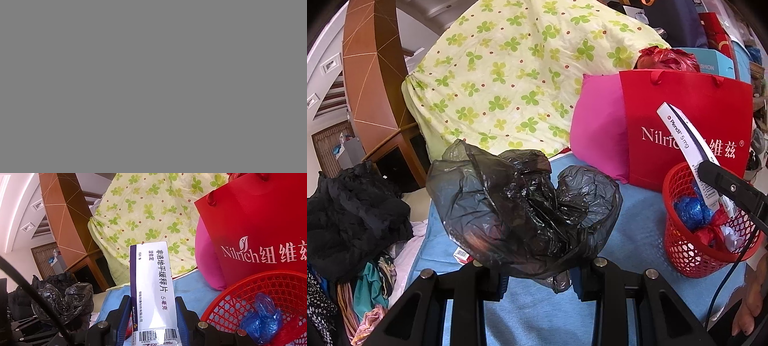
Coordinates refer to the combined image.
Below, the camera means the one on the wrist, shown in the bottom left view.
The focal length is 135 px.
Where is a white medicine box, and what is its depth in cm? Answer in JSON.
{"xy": [152, 284], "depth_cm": 12.3}
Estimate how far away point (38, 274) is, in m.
3.345
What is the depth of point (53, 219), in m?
1.159
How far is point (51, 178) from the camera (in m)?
1.008
